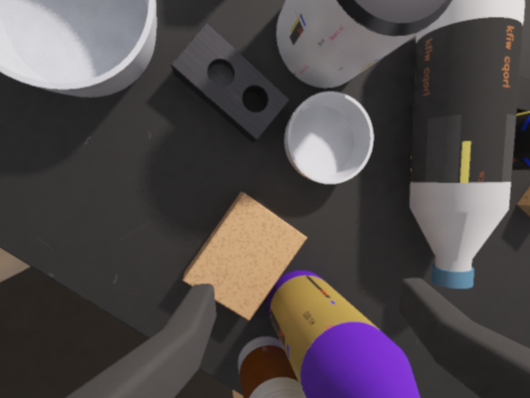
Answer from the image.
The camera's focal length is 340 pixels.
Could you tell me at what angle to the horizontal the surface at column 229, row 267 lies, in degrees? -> 0°
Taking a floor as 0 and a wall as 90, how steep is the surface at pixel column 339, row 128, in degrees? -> 0°
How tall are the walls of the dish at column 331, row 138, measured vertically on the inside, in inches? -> 0.9 in
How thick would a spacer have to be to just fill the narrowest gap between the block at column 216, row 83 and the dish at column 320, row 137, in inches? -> 0.3 in
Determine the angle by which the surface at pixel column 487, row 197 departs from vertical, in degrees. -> 84°
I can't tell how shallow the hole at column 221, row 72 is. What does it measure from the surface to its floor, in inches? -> 0.5 in
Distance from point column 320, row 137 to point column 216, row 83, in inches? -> 3.5 in
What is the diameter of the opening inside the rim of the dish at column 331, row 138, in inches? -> 2.4 in
